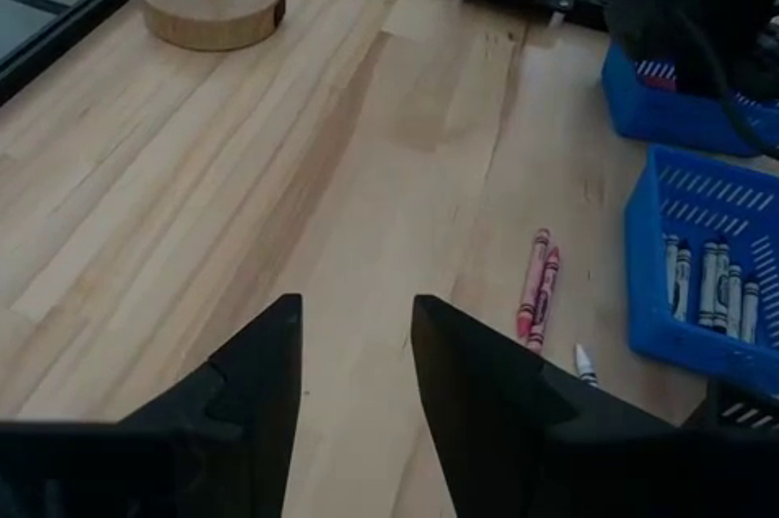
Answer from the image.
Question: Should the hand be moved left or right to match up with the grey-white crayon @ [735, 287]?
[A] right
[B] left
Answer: A

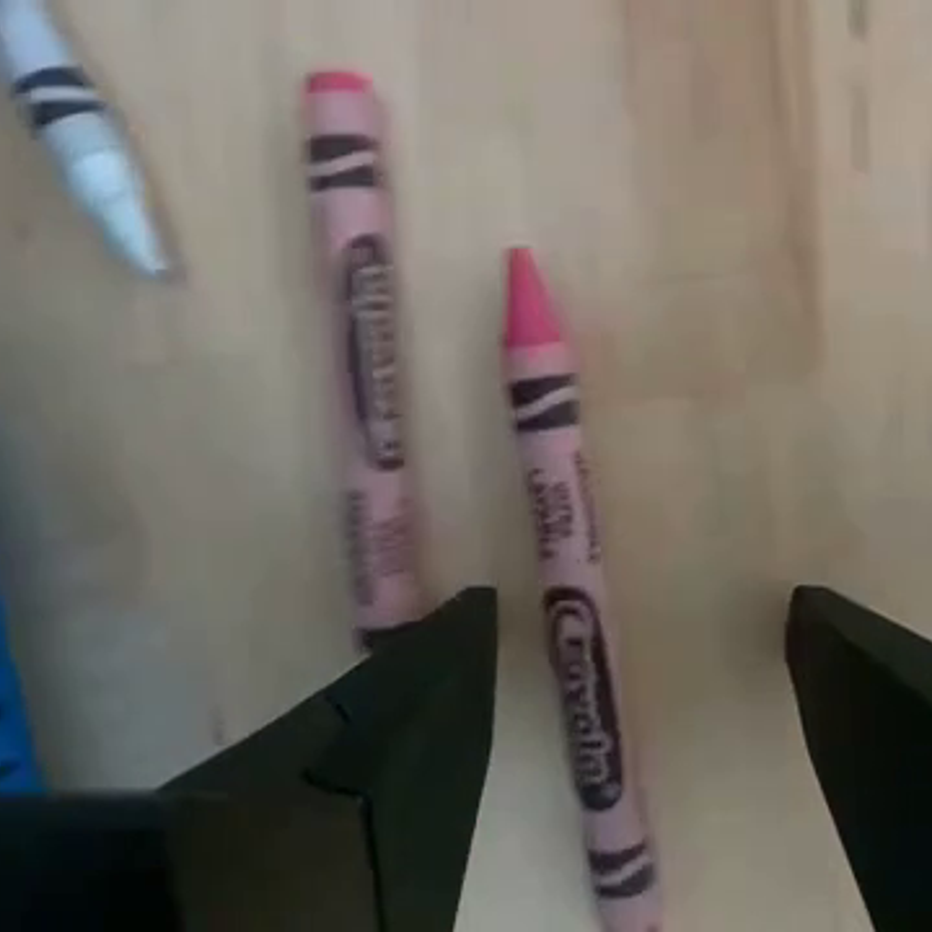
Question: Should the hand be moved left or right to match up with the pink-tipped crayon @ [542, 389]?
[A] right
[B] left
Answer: B

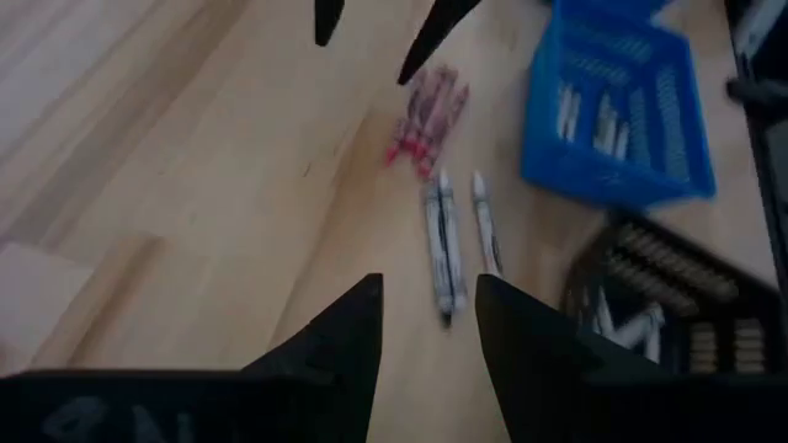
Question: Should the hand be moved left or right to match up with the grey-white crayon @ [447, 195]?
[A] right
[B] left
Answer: A

